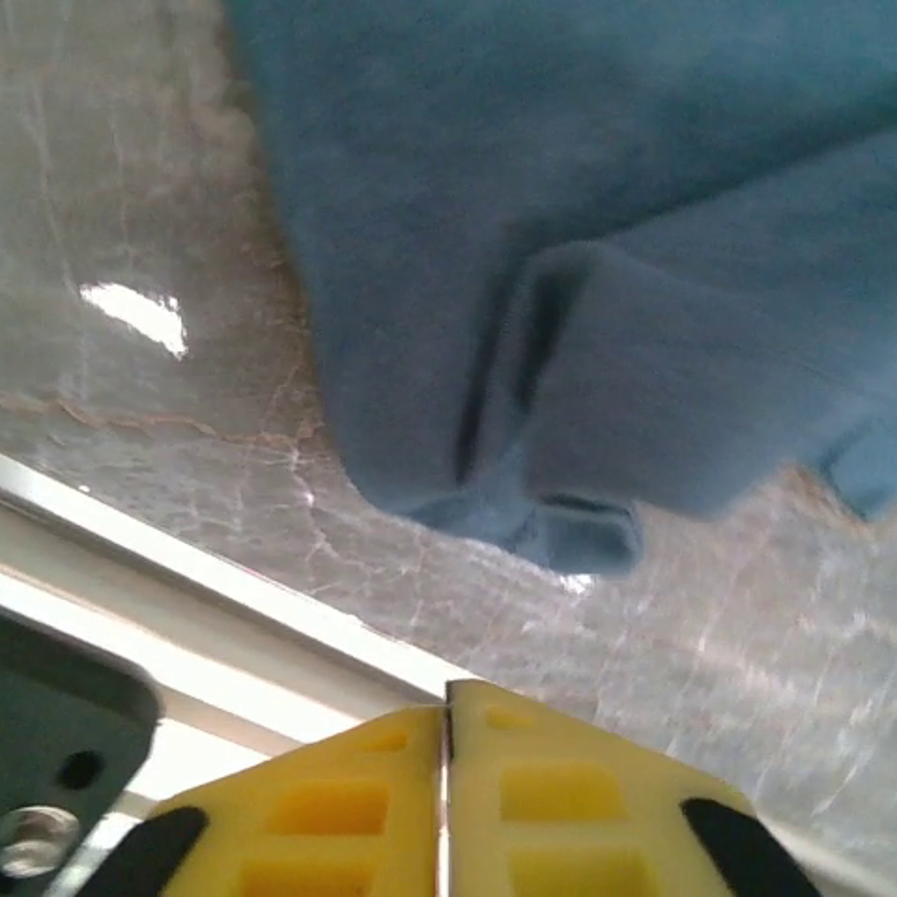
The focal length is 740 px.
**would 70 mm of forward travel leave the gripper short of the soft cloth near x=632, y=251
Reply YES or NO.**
NO.

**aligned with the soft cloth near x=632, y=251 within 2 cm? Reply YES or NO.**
NO.

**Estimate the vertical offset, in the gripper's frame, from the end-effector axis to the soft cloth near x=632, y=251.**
Up by 52 mm.

